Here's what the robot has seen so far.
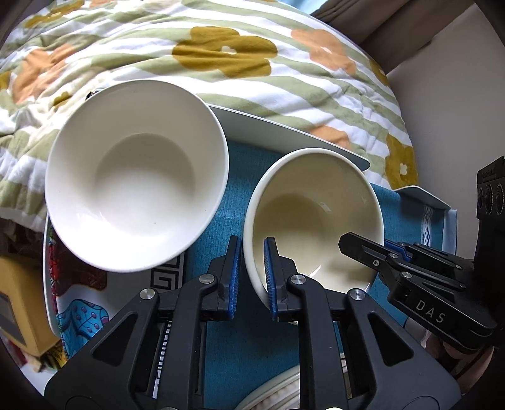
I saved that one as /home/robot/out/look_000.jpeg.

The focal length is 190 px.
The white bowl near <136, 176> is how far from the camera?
The camera is 5.4 in from the white bowl near <136, 176>.
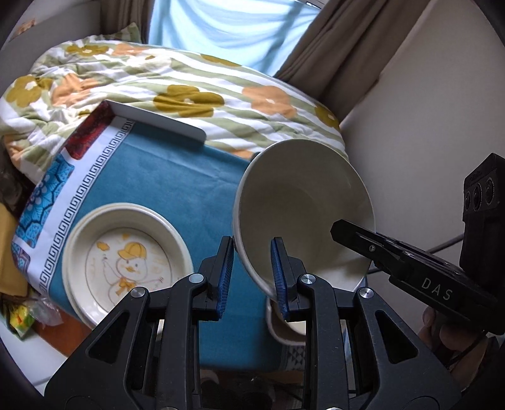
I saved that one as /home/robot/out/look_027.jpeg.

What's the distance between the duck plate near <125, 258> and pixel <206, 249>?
About 5.3 in apart.
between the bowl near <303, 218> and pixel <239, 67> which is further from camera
The more distant is pixel <239, 67>.
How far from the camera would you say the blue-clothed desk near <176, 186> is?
About 13.7 in from the camera.
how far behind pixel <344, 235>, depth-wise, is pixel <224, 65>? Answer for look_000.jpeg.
Pixel <224, 65> is 11.2 in farther back.
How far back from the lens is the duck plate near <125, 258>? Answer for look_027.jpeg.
9.2 in or so.
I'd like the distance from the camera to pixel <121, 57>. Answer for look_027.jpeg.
Close to 30.7 in.
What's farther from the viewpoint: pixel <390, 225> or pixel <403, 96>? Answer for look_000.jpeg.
Farther: pixel <403, 96>
